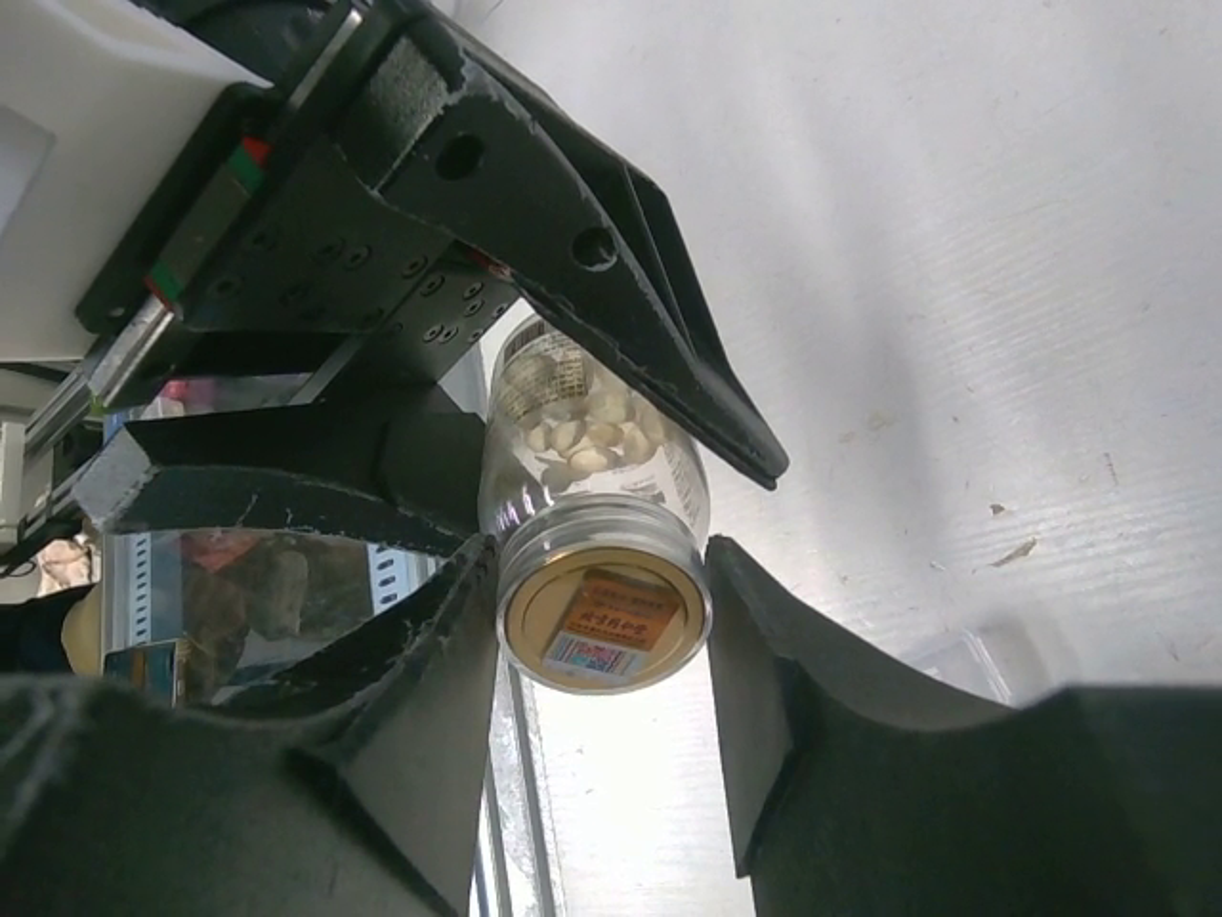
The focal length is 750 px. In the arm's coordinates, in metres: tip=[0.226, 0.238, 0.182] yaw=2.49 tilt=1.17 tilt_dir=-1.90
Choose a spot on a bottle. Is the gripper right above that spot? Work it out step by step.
Bottle: pixel (592, 486)
Going straight down, the gripper lands at: (876, 571)
Error right in the image: about 0.006 m (measured parallel to the ground, though from here the point appears left of the landing spot)
Error up in the image: about 0.012 m
Image right, in the arm's axes = (cos(yaw), sin(yaw)) = (cos(2.49), sin(2.49)) = (-0.795, 0.606)
Image up, in the arm's axes = (-sin(yaw), cos(yaw)) = (-0.606, -0.795)
Move = error right * image right + error up * image up = 0.006 * (-0.795, 0.606) + 0.012 * (-0.606, -0.795) = (-0.012, -0.006) m
Goal = tip + move = (0.226, 0.238) + (-0.012, -0.006) = (0.214, 0.232) m
Length of the move = sqrt((-0.012)^2 + (-0.006)^2) = 0.013 m
Lined up (within 0.02 m)? 0.013 < 0.02, so yes
